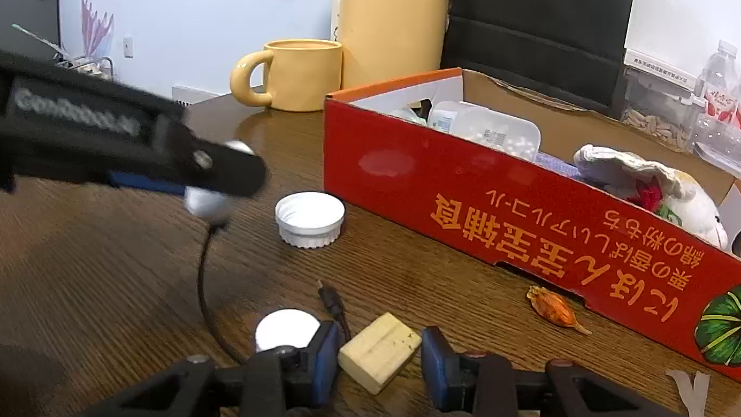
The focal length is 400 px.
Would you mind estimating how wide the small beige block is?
0.030 m.
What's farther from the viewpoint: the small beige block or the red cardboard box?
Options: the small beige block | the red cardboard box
the red cardboard box
